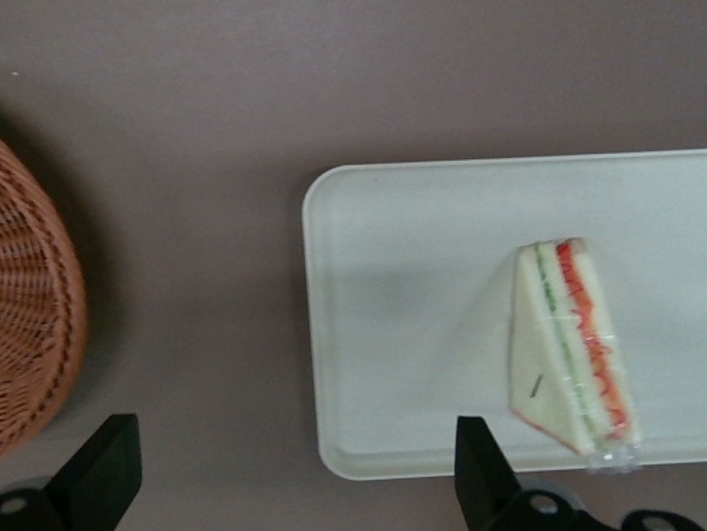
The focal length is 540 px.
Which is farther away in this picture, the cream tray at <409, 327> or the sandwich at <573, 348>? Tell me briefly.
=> The cream tray, I'd say.
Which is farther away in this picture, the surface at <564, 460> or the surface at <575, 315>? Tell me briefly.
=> The surface at <564, 460>, I'd say.
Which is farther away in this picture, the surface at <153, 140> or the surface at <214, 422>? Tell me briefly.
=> The surface at <214, 422>, I'd say.
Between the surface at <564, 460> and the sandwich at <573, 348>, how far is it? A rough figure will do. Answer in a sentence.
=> I'd say 16 cm.
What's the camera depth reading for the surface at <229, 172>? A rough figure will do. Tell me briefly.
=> Close to 38 cm.
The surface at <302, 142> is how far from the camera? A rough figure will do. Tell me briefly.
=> 38 cm.
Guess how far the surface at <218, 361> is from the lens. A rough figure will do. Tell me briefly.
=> Roughly 43 cm.
